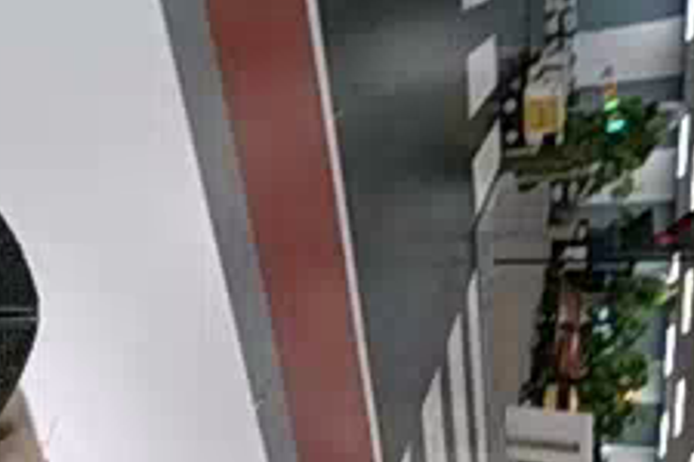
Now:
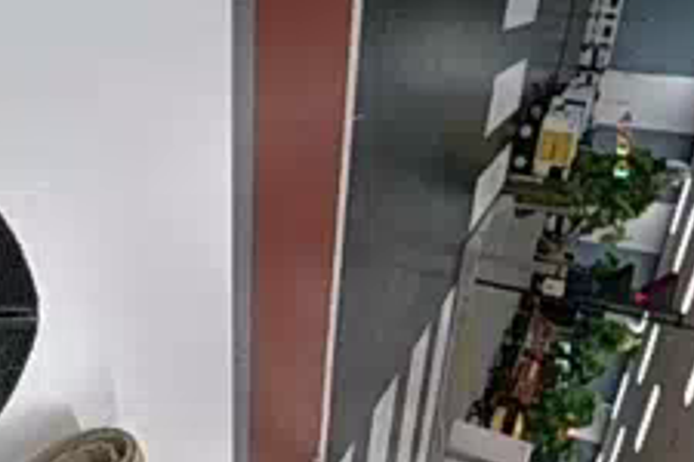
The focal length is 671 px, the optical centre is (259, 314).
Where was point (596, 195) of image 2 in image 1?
[596, 152]
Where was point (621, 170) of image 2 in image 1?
[615, 122]
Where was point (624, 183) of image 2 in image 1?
[621, 134]
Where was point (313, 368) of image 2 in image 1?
[349, 376]
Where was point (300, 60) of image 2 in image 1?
[266, 68]
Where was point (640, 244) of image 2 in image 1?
[651, 194]
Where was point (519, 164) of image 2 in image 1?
[511, 139]
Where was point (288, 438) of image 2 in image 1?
[340, 454]
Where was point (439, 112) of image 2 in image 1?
[418, 101]
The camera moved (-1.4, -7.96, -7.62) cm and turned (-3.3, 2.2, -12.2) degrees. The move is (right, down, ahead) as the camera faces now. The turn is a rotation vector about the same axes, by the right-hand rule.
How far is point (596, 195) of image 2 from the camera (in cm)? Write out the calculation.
In image 1: (596, 152)
Lens distortion: small
Without the rotation = (596, 152) rotated by (3.3, -2.2, 12.2) degrees = (599, 187)
Disparity in y = 187 - 195 = -8 px, too small to triangulate
Depth ≈ 826.7 cm
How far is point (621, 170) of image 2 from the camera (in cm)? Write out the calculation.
In image 1: (615, 122)
Lens distortion: small
Without the rotation = (615, 122) rotated by (3.3, -2.2, 12.2) degrees = (624, 161)
Disparity in y = 161 - 170 = -9 px, too small to triangulate
Depth ≈ 822.3 cm
